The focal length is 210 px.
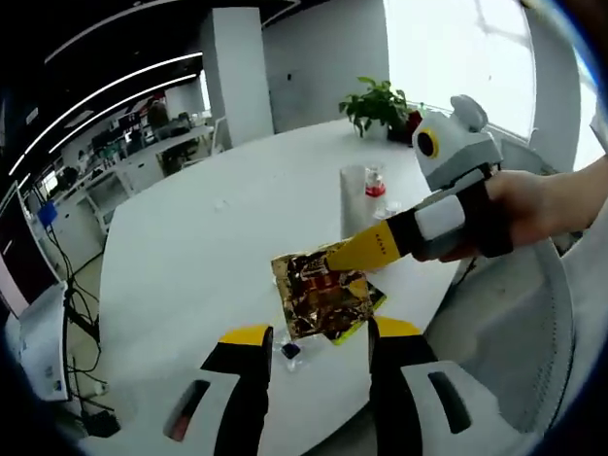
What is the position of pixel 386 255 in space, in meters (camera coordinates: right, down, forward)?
(0.051, 0.017, 0.120)

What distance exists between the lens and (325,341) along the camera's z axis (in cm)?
26.3

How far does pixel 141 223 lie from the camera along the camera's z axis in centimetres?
57.5

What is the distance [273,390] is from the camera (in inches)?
8.23

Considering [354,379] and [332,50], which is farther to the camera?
[332,50]

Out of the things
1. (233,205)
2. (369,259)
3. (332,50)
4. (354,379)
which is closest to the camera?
(369,259)

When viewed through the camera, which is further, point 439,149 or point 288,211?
point 288,211

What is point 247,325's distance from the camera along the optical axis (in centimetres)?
29.2

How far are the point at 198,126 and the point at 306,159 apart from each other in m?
2.768

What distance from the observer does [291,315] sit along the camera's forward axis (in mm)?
136

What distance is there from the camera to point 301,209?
1.725 ft

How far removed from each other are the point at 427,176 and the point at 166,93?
19.924ft

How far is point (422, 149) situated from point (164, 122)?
168.78 inches

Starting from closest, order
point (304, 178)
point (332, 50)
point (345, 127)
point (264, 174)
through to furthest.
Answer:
point (304, 178), point (264, 174), point (345, 127), point (332, 50)

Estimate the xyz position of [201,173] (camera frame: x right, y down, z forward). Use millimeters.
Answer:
(-473, -249, 843)

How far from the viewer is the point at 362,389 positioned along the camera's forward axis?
0.199 meters

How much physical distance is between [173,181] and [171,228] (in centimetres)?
46.0

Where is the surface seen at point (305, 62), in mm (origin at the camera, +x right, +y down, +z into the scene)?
(8, -2510, 2395)

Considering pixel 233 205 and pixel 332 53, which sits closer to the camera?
pixel 233 205

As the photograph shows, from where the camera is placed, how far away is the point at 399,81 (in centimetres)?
178.0

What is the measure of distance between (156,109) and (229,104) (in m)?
1.909

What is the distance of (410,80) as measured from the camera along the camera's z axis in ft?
5.517

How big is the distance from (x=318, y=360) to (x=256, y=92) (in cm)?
315.8
